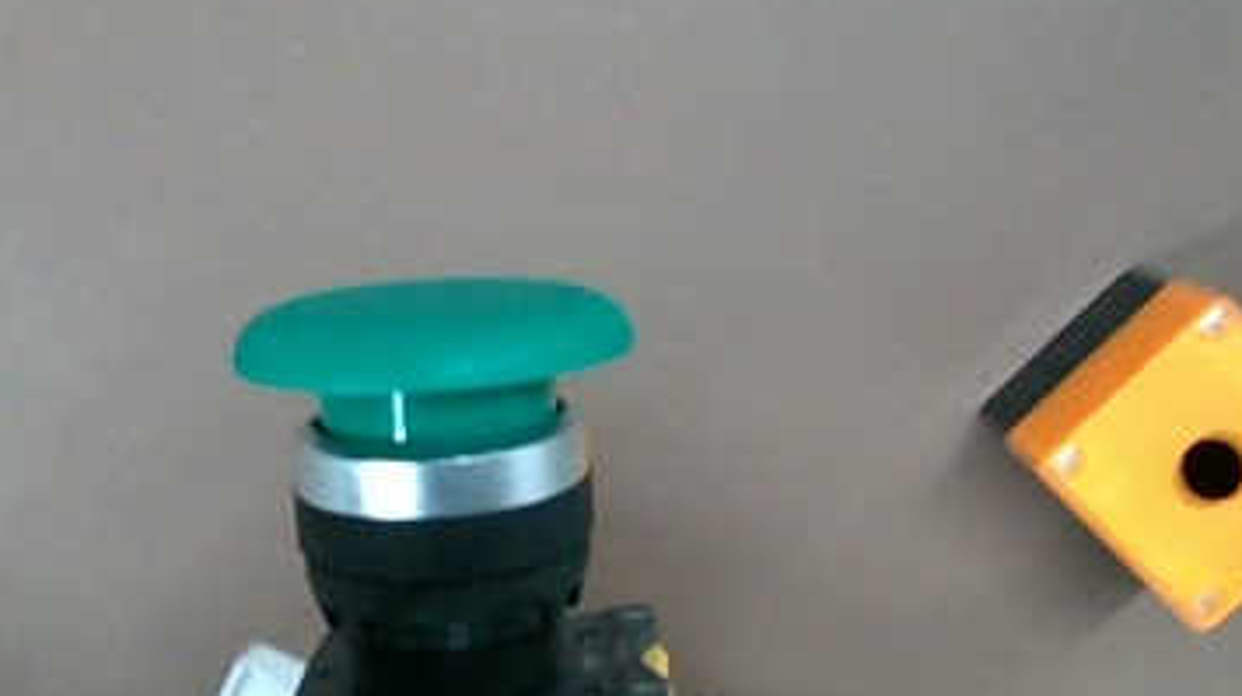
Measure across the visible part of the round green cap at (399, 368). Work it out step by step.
Physical size: about 3.4 cm
Endpoints: (236, 368), (586, 368)
Apparent size = 586 - 236 = 350 px
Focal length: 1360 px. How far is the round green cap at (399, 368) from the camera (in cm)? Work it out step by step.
Distance from the camera = focal length * physical size / apparent size = 1360 * 3.4 / 350 = 13.2 cm
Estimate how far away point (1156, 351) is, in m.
0.397
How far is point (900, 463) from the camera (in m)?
0.466
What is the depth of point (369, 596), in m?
0.129
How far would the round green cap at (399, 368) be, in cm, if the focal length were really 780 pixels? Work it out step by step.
Distance from the camera = focal length * physical size / apparent size = 780 * 3.4 / 350 = 7.6 cm
